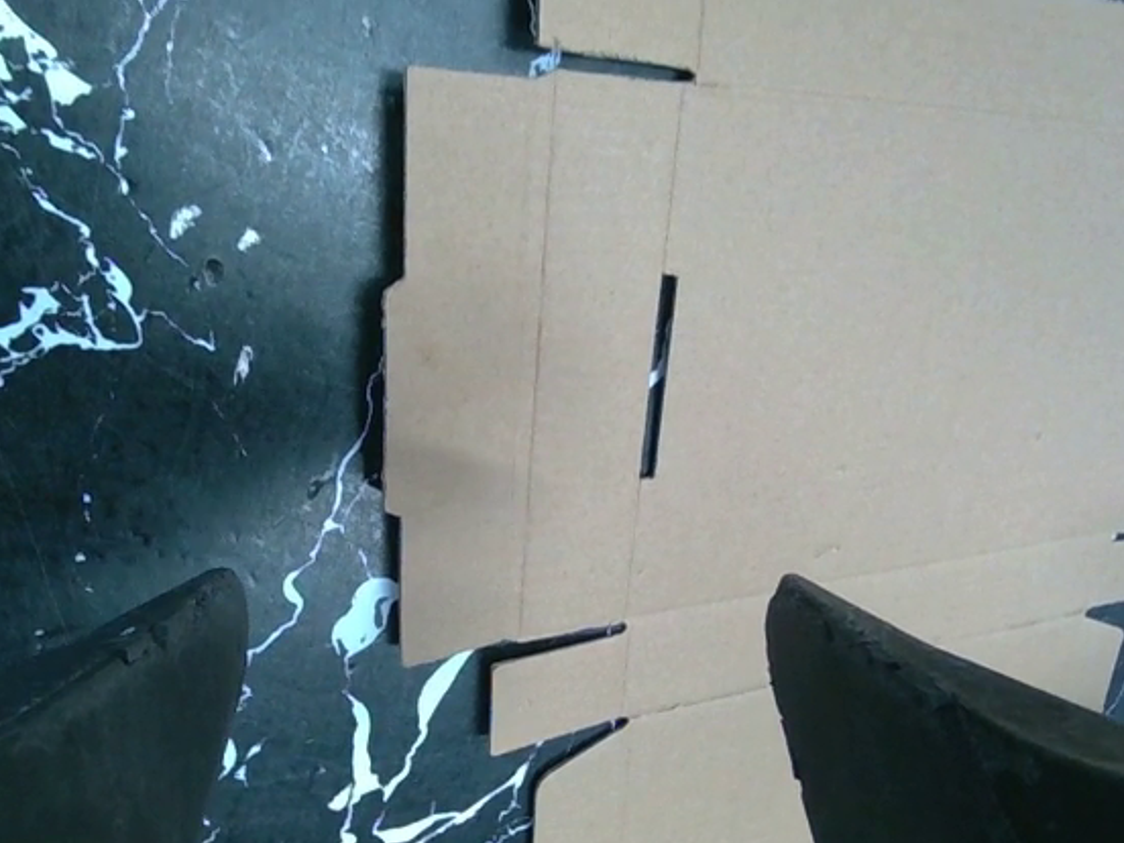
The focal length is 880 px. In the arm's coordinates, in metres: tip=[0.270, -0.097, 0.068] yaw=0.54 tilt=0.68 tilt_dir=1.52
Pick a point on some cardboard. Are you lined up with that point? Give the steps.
Cardboard: pixel (949, 231)
Going straight down, the gripper lands at: (410, 496)
Gap right in the image ≈ 0.150 m
Gap up in the image ≈ 0.054 m
Image right, in the arm's axes = (cos(yaw), sin(yaw)) = (cos(0.54), sin(0.54)) = (0.858, 0.514)
Image up, in the arm's axes = (-sin(yaw), cos(yaw)) = (-0.514, 0.858)
Move = gap right × image right + gap up × image up = 0.150 × (0.858, 0.514) + 0.054 × (-0.514, 0.858) = (0.101, 0.123) m
Target = tip + move = (0.270, -0.097) + (0.101, 0.123) = (0.371, 0.026) m
Distance to move = √(0.101² + 0.123²) = 0.159 m
Lined up (within 0.02 m)? 0.159 ≥ 0.02, so no
